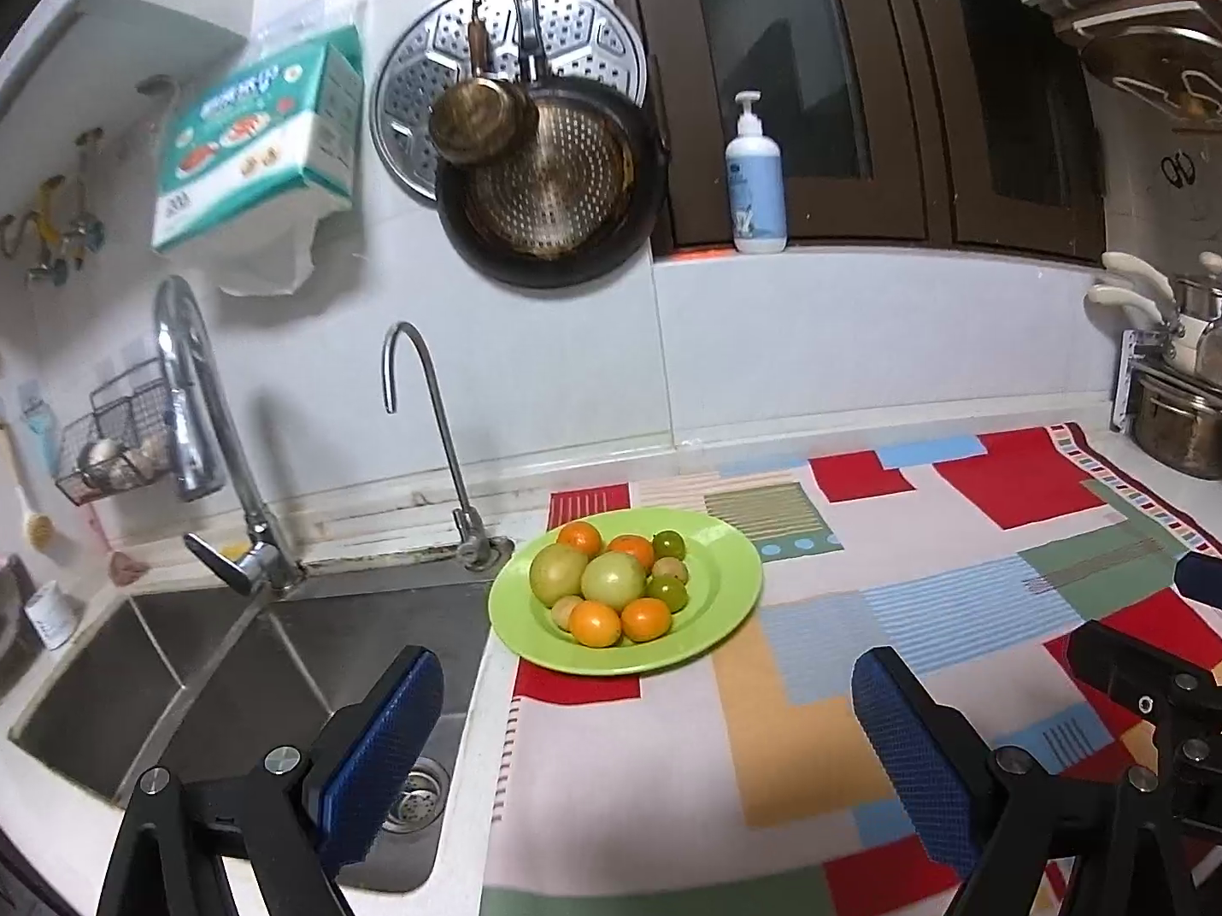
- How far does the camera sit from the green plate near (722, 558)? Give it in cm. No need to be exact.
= 44
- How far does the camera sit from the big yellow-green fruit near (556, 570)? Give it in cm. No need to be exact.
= 39
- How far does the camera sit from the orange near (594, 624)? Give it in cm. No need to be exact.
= 35
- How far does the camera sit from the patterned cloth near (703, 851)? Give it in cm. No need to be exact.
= 22
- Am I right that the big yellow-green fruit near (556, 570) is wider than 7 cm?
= no
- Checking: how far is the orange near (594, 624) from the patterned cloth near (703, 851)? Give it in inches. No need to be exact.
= 7
